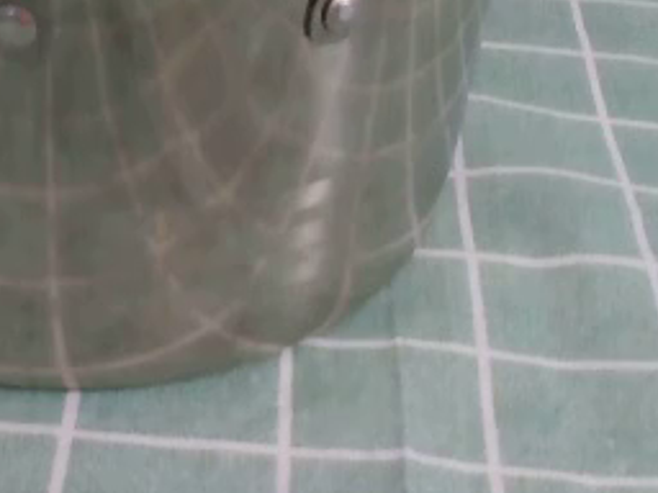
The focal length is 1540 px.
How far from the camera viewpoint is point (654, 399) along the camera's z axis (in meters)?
0.37

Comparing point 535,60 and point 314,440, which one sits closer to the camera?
point 314,440

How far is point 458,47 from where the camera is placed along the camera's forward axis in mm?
366

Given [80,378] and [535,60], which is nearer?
[80,378]

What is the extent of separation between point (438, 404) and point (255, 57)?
10.0 cm

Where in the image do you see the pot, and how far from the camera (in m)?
[55,127], 0.299 m

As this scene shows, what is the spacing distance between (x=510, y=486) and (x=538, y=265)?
8.6 centimetres

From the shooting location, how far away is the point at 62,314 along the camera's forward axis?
330 millimetres

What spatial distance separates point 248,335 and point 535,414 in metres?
0.07

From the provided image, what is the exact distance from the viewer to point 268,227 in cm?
33.7

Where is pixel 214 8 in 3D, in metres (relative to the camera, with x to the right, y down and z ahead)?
(-0.021, -0.045, 0.293)

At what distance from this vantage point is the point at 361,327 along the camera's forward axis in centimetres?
37.8

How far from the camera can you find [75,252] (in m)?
0.32

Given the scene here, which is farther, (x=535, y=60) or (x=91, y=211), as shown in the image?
(x=535, y=60)

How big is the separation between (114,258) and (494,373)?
10.2 centimetres

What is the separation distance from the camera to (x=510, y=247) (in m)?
0.41

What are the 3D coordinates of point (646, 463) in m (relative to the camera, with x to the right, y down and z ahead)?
(0.072, 0.050, 0.352)

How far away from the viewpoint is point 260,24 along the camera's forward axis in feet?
0.99
